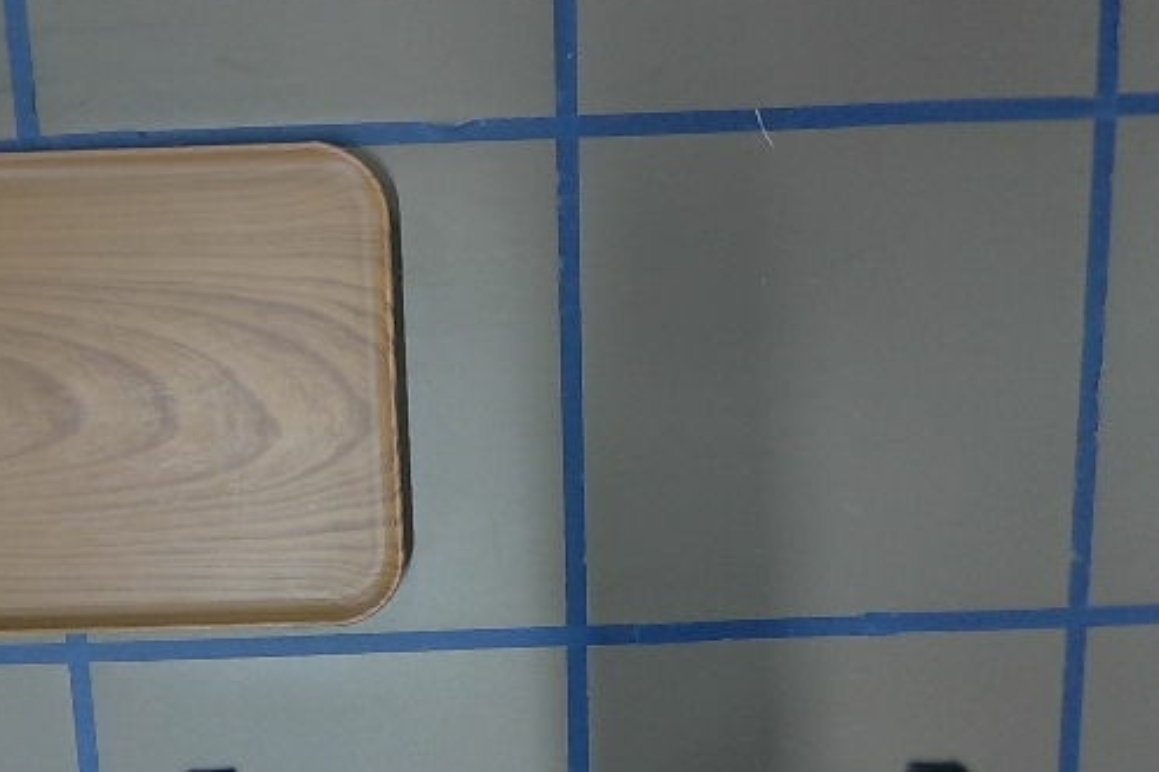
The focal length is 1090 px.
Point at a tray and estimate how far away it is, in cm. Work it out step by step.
Pixel: (62, 388)
Edges: (59, 154), (72, 630)
Span in the image = sqrt((72 - 59)**2 + (630 - 154)**2) = 476 px
Actual span ~ 22.5 cm
Distance from the camera = focal length * actual span / span in the image = 1090 * 22.5 / 476 = 51.5 cm
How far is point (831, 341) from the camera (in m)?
0.502
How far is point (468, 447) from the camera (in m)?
0.510
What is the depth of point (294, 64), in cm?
48.2
